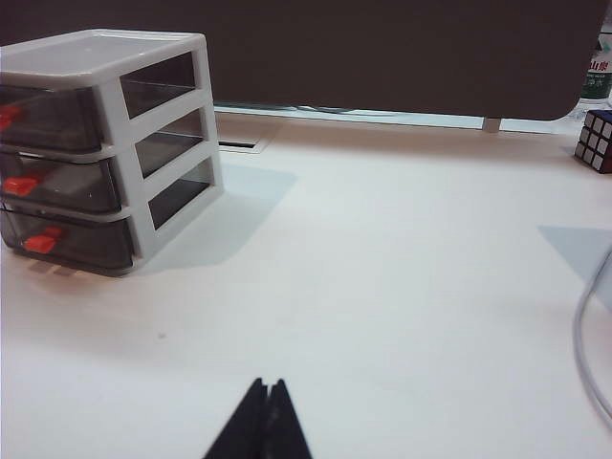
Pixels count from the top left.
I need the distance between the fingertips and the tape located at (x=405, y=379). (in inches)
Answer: Tape not visible.
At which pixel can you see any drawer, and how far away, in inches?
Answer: (x=105, y=153), 12 inches
